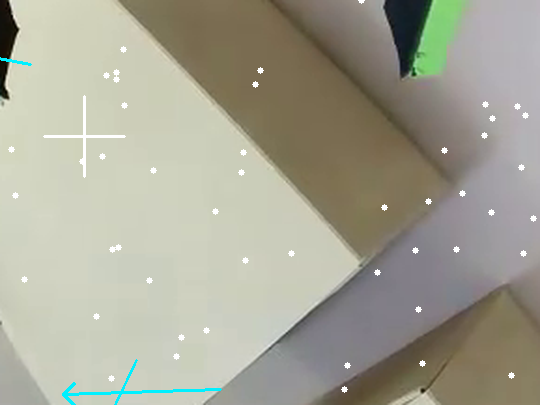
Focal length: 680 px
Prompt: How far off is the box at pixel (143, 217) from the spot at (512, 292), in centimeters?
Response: Approx. 18.0 cm

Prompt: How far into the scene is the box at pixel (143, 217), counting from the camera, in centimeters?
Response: Approx. 31.2 cm

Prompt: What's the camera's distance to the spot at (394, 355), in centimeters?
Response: Approx. 36.8 cm

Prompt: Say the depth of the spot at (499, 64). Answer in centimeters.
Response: Approx. 27.5 cm

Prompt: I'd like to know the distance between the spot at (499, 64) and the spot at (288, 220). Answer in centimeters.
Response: Approx. 11.3 cm

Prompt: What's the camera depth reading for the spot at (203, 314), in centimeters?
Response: Approx. 31.3 cm

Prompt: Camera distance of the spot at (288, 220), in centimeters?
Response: Approx. 26.2 cm

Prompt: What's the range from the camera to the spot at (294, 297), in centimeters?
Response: Approx. 27.6 cm

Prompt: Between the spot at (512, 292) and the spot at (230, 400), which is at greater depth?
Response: The spot at (230, 400)

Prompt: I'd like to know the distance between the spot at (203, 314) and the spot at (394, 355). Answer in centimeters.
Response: Approx. 12.0 cm

